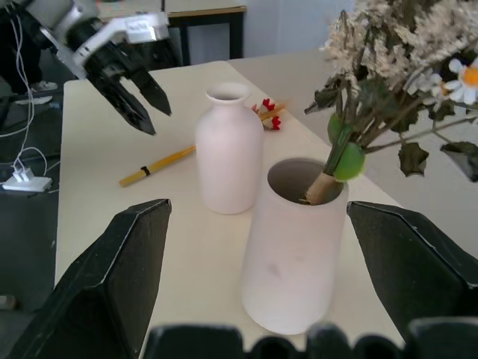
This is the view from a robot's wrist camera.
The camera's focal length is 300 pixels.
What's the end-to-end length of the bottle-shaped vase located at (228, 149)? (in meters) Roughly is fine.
0.15 m
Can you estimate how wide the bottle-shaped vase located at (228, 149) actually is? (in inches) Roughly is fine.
3 in
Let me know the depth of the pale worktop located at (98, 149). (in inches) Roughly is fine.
18 in
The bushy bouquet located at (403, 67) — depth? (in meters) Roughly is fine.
0.14 m
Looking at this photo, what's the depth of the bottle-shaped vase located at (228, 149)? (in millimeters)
305 mm
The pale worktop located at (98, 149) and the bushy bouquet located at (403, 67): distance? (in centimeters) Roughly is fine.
44 cm
